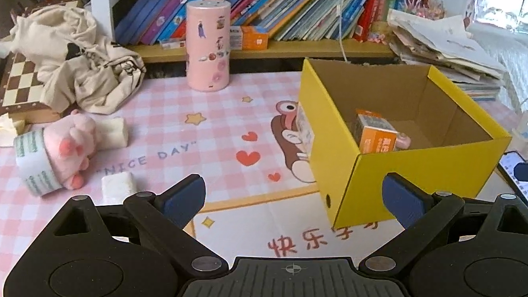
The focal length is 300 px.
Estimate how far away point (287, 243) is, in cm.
30.2
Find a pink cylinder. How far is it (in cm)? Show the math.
Location: (209, 45)
Opposite edges: (185, 45), (230, 45)
Apparent size = 230 − 185 = 45 px
Real size ≈ 8.3 cm
Depth = focal length × real size ÷ apparent size = 300 × 8.3 ÷ 45 = 55.3 cm
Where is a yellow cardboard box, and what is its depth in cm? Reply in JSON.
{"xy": [424, 172], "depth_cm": 30.1}
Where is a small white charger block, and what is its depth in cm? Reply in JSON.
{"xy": [119, 182], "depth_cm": 30.0}
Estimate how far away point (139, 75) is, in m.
0.51
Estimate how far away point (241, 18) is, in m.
0.66
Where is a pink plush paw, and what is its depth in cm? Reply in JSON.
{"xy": [69, 143], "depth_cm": 27.3}
